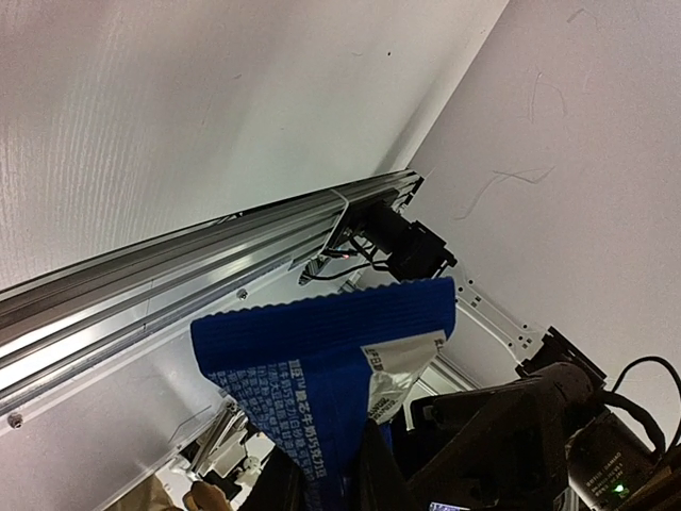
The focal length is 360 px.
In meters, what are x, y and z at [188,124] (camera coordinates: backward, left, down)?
(-0.178, 0.076, -0.068)

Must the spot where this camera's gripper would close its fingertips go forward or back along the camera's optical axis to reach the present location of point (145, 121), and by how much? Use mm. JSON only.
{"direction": "forward", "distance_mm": 59}

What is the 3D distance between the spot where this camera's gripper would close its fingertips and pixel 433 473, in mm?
46

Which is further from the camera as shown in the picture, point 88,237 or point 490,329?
point 490,329

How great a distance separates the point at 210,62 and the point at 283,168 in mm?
143

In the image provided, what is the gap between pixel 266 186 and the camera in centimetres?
29.3

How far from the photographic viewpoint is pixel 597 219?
0.55 meters

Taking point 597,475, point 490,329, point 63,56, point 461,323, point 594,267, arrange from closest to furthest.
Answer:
1. point 63,56
2. point 597,475
3. point 490,329
4. point 594,267
5. point 461,323

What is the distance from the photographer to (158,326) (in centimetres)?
26.1

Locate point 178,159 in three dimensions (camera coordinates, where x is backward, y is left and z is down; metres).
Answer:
(-0.188, 0.086, -0.051)

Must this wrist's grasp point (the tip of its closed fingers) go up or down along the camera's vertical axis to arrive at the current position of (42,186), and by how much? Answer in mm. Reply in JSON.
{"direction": "up", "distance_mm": 80}

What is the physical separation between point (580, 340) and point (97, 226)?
81.7 centimetres

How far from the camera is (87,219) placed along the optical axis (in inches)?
6.22

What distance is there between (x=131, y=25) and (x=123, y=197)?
9.2cm

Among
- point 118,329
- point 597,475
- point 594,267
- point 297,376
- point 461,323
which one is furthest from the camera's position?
point 461,323

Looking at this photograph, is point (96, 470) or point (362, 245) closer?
point (96, 470)

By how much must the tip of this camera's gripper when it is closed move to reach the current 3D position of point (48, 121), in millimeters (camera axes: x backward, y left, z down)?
(-14, 111, -103)

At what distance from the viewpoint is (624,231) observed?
1.722 feet

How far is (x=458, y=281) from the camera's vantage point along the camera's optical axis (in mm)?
492

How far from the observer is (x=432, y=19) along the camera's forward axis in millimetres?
316

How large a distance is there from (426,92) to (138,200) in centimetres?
40.8

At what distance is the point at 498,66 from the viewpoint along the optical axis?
0.55 meters

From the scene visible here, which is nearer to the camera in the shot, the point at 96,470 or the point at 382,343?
the point at 382,343

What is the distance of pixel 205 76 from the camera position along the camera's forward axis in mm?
163

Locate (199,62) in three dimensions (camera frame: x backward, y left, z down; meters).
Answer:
(-0.154, 0.064, -0.092)

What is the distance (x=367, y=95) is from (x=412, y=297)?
0.29 metres

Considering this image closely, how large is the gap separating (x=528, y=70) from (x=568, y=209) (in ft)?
0.87
